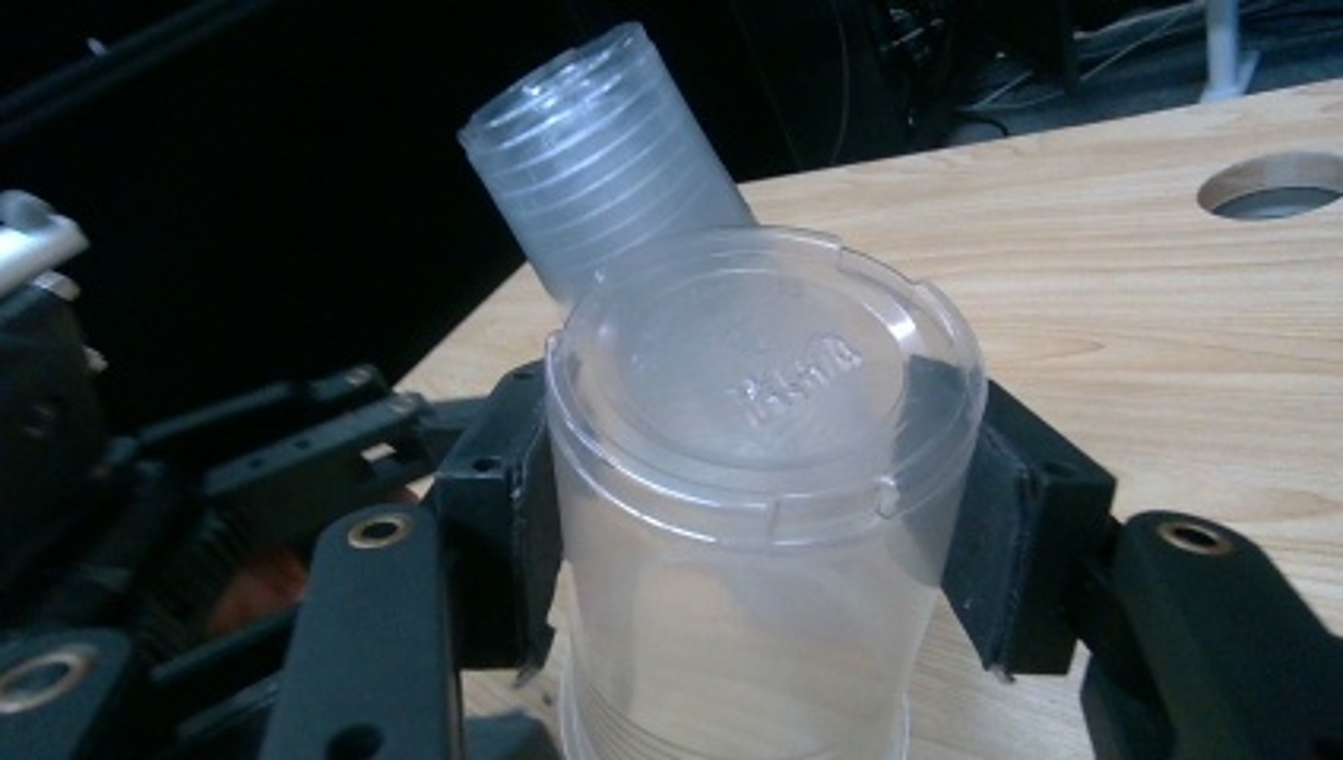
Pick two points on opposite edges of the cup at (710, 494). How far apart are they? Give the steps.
Actual size: about 4.3 cm
Opposite edges: (562, 494), (958, 494)
Apparent size = 958 - 562 = 396 px
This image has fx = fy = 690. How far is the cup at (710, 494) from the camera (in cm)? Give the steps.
Depth = focal length * actual size / apparent size = 690 * 4.3 / 396 = 7.5 cm
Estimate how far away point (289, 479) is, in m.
0.15
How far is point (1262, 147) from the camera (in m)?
0.30
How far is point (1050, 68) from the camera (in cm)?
156.7
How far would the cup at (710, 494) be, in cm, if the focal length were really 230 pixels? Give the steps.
Depth = focal length * actual size / apparent size = 230 * 4.3 / 396 = 2.5 cm
